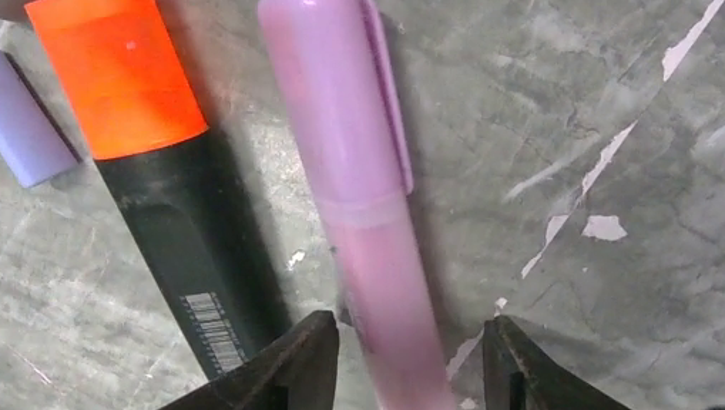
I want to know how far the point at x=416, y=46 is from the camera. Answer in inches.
5.1 in

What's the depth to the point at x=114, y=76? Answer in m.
0.131 m

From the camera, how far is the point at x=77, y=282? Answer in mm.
176 mm

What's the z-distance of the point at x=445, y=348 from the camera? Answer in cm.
15.4 cm

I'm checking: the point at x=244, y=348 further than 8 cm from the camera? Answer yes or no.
yes

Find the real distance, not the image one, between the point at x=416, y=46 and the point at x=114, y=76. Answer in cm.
6.0 cm

